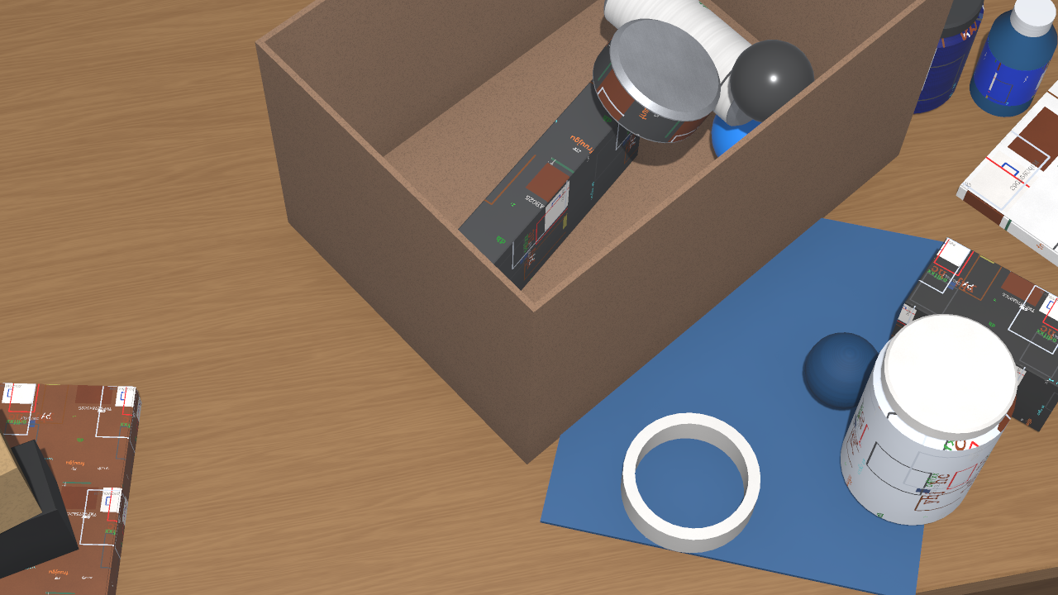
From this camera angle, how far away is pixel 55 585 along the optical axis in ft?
3.90

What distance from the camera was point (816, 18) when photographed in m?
1.36

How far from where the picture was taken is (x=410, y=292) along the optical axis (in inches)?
48.36

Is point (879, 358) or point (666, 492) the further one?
point (666, 492)

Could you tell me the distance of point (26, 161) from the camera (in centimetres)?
137.3

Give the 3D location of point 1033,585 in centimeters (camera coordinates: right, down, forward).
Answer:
(60.8, 34.7, 221.8)

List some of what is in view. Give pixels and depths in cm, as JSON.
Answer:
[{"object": "box", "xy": [551, 188], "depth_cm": 126.6}]

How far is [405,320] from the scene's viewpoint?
4.183 ft

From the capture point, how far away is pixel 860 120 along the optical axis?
1.26m

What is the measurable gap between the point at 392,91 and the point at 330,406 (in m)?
0.23

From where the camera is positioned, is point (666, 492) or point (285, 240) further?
point (285, 240)

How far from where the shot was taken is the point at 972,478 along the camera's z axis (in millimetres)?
1193

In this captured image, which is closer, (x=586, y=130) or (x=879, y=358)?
(x=879, y=358)

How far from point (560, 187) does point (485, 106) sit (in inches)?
6.32

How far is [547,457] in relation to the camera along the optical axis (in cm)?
126.5

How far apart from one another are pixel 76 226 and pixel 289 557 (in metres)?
0.31

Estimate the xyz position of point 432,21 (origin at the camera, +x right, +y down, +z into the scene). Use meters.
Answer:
(-0.068, -0.194, 1.291)

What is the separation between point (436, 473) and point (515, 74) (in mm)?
336
